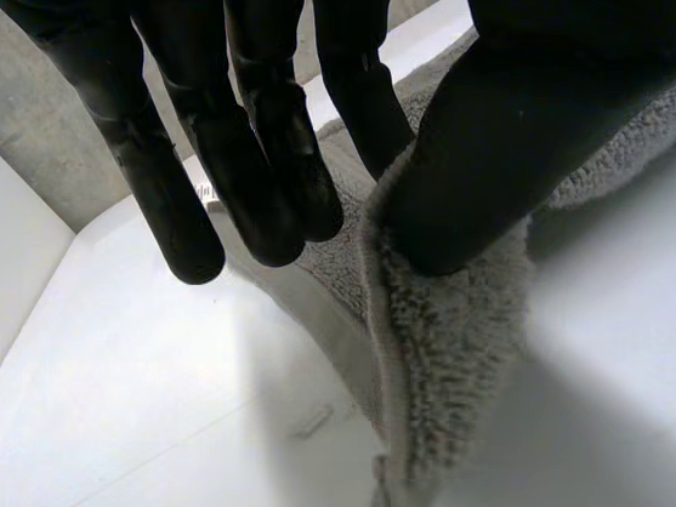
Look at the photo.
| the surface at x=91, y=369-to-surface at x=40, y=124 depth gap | 31.4 centimetres. |
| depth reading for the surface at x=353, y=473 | 14.7 centimetres. |
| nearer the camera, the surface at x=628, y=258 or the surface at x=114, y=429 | The surface at x=628, y=258. |
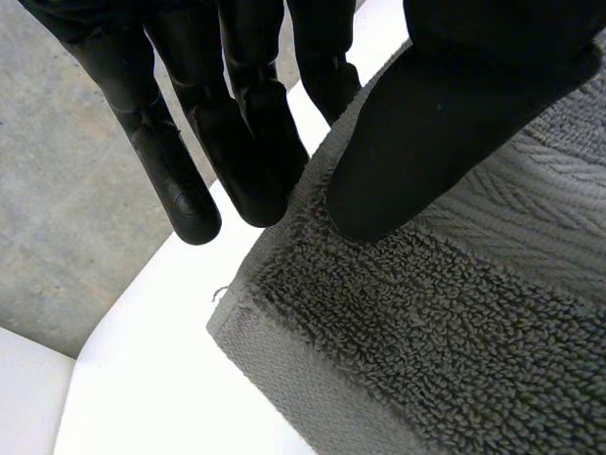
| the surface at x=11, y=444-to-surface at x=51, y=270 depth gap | 14.0 centimetres. |
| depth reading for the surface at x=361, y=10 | 52.7 centimetres. |
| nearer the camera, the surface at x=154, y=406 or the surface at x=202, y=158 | The surface at x=154, y=406. |
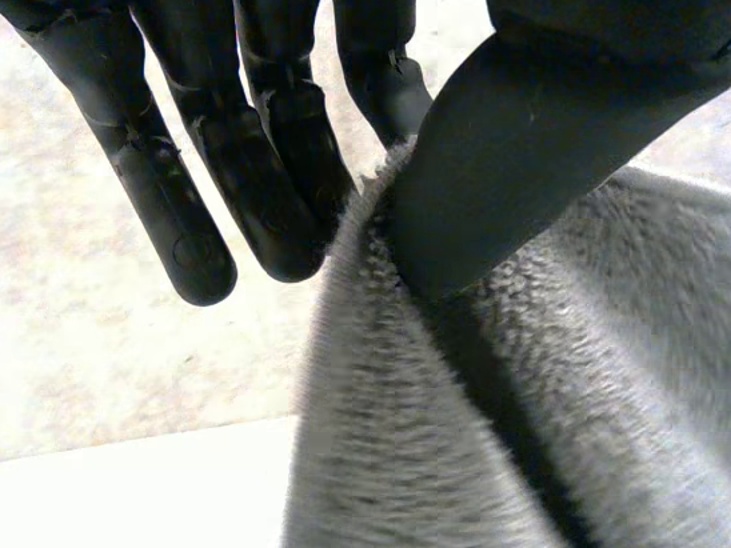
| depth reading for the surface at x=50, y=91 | 60.2 centimetres. |
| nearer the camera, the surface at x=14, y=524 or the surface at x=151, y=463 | The surface at x=14, y=524. |
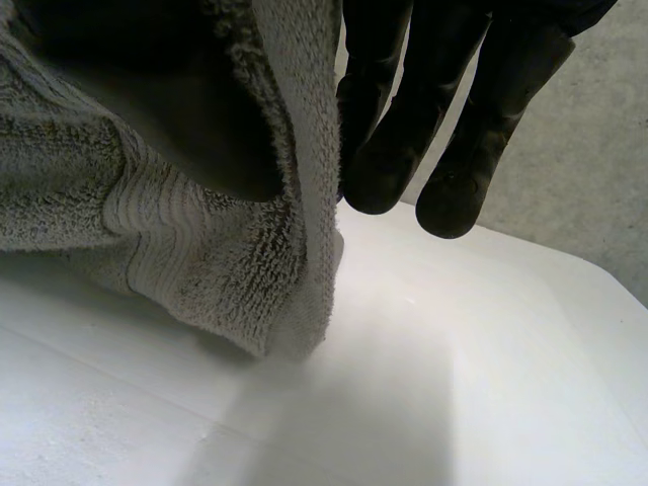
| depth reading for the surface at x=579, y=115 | 56.3 centimetres. |
